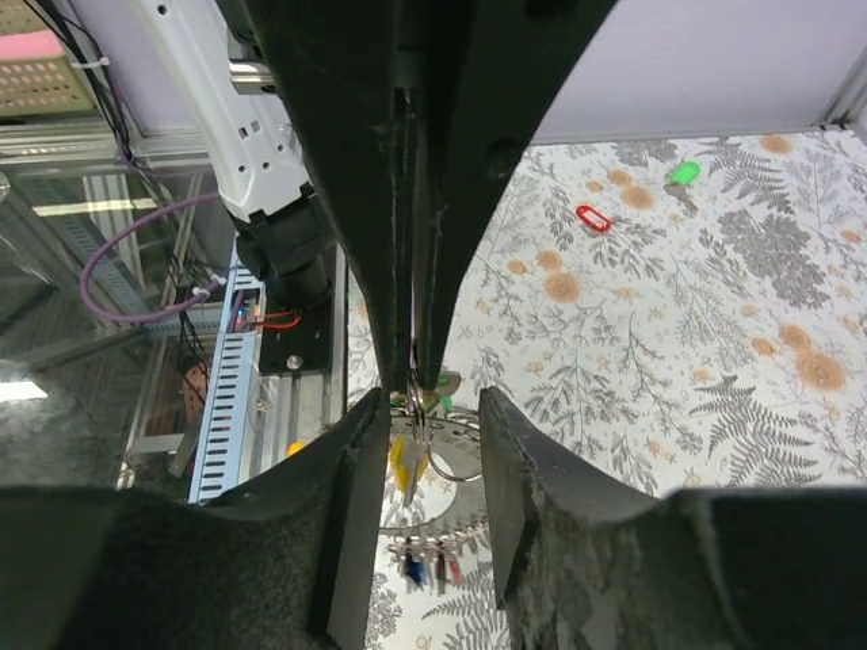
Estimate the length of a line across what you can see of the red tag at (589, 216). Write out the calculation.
Real size ≈ 4.5 cm
Edges: (578, 207), (607, 229)
Apparent size = √((607 - 578)² + (229 - 207)²) = 36 px
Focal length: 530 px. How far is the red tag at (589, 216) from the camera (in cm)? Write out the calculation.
Depth = focal length · real size / apparent size = 530 · 4.5 / 36 = 66.2 cm
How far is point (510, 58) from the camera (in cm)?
8.3
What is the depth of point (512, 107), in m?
0.092
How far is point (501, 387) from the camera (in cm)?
51.1
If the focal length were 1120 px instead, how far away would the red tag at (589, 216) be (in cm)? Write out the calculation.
Depth = focal length · real size / apparent size = 1120 · 4.5 / 36 = 140.0 cm
